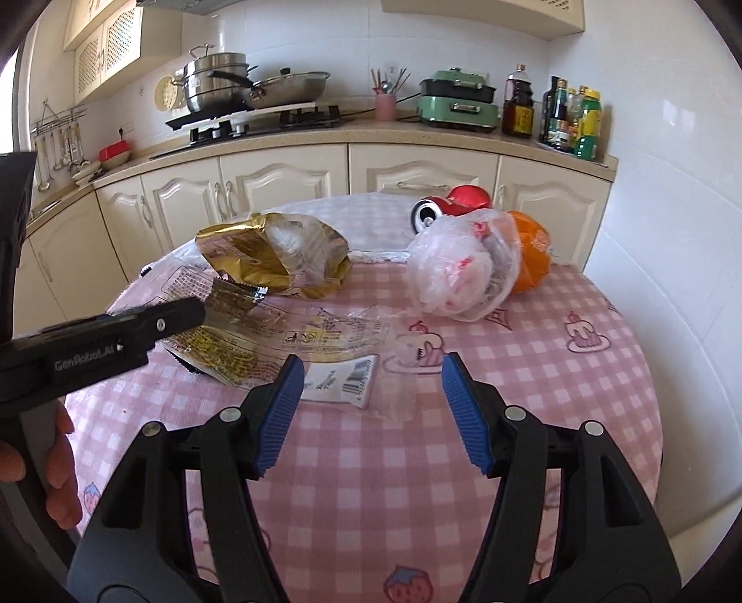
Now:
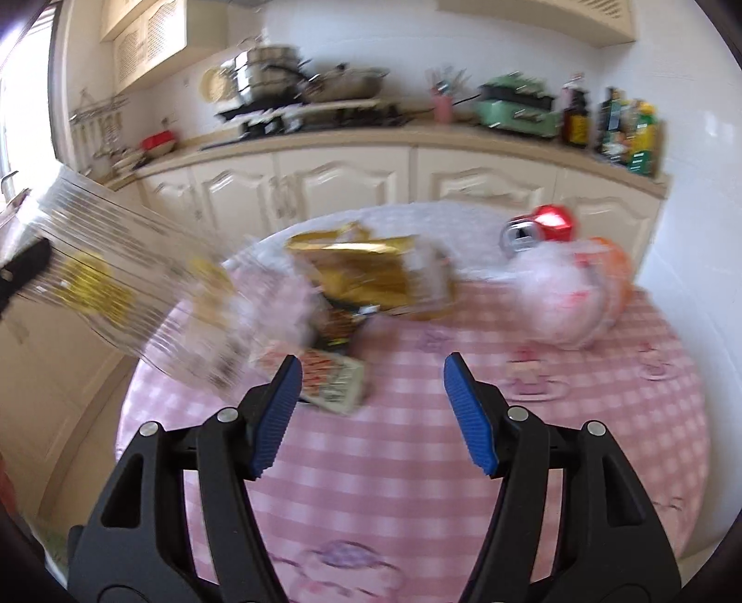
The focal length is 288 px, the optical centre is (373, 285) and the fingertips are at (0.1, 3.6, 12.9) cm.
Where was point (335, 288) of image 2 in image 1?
[236, 275]
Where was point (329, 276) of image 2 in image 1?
[230, 264]
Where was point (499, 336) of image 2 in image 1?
[394, 311]
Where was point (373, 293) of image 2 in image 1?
[267, 277]
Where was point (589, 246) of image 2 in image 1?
[487, 215]
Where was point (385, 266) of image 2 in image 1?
[261, 246]
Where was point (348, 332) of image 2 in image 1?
[242, 314]
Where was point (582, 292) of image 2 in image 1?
[470, 259]
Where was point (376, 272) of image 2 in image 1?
[257, 254]
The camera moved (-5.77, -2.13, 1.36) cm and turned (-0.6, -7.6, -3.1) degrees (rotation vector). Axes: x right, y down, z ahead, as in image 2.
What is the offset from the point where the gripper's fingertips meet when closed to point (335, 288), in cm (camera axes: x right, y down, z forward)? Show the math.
Match in image 1: (236, 275)
Lens distortion: too large to triangulate
Depth: about 23.4 cm
Right of the camera = (x - centre x) * depth / focal length = (335 - 373) * 23.4 / 288 = -3.1 cm
Down from the camera = (y - centre y) * depth / focal length = (288 - 285) * 23.4 / 288 = 0.2 cm
From the fingertips = (right, down, depth) - fingertips = (-3.1, 0.2, 23.4) - (0.1, 3.6, 12.9) = (-3.2, -3.4, 10.5) cm
Is that point where the fingertips would close? no
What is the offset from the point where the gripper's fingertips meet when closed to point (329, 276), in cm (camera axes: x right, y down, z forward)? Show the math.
Match in image 1: (230, 264)
Lens distortion: too large to triangulate
Depth: about 23.3 cm
Right of the camera = (x - centre x) * depth / focal length = (329 - 373) * 23.3 / 288 = -3.6 cm
Down from the camera = (y - centre y) * depth / focal length = (276 - 285) * 23.3 / 288 = -0.7 cm
From the fingertips = (right, down, depth) - fingertips = (-3.6, -0.7, 23.3) - (0.1, 3.6, 12.9) = (-3.7, -4.3, 10.4) cm
Is that point where the fingertips would close? no
